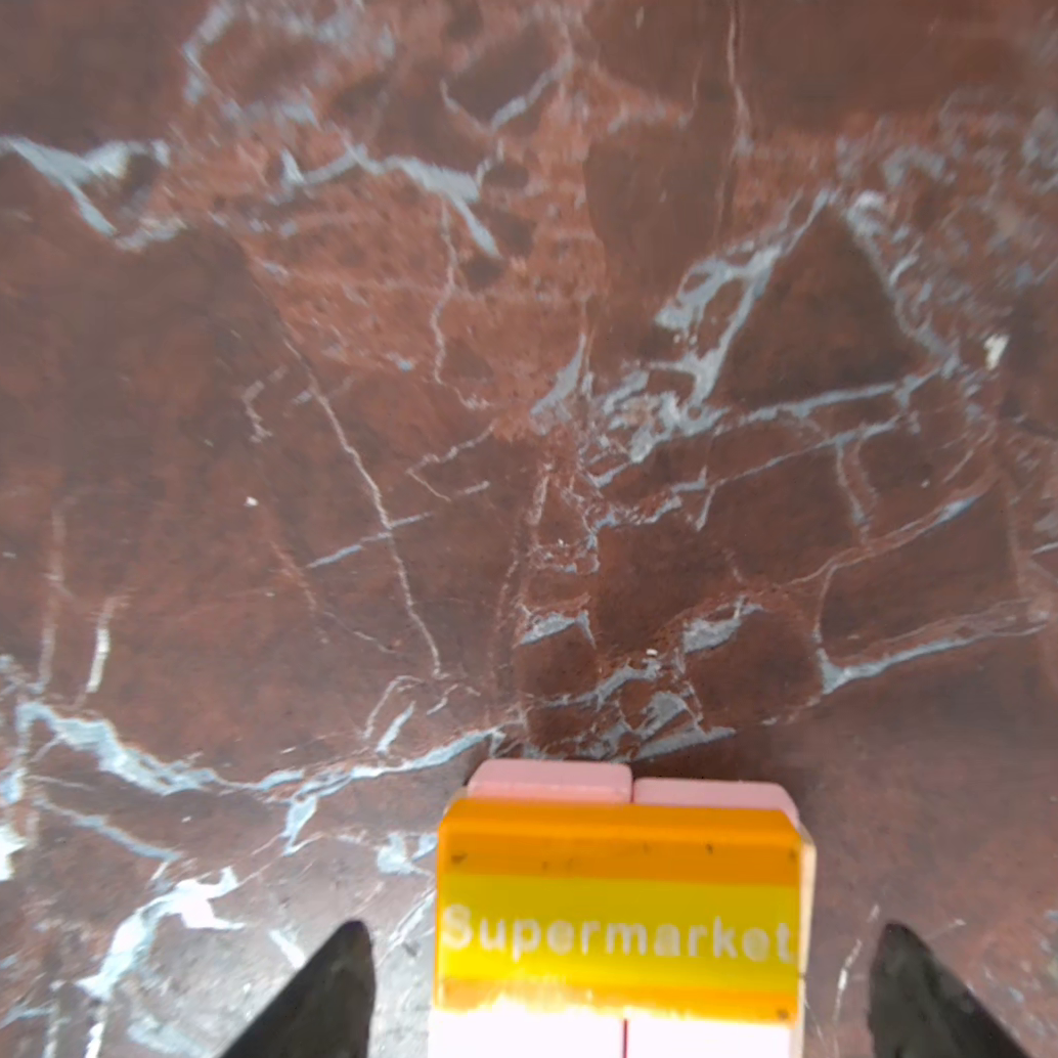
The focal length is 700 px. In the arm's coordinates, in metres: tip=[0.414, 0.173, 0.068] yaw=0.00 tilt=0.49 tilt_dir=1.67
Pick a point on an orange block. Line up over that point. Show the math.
Orange block: at (621, 905)
Going straight down, the gripper lands at: (612, 901)
Offset right in the picture ≈ 0.002 m
Offset up in the picture ≈ -0.001 m
Picture right, in the arm's axes = (cos(yaw), sin(yaw)) = (cos(0.00), sin(0.00)) = (1.000, 0.000)
Picture up, in the arm's axes = (-sin(yaw), cos(yaw)) = (0.000, 1.000)
Move = offset right * picture right + offset up * picture up = 0.002 * (1.000, 0.000) + (-0.001) * (0.000, 1.000) = (0.002, -0.001) m
Goal = tip + move = (0.414, 0.173) + (0.002, -0.001) = (0.416, 0.172) m
Length of the move = sqrt(0.002^2 + (-0.001)^2) = 0.002 m
Lined up to begin with (within 0.02 m)? 0.002 < 0.02, so yes
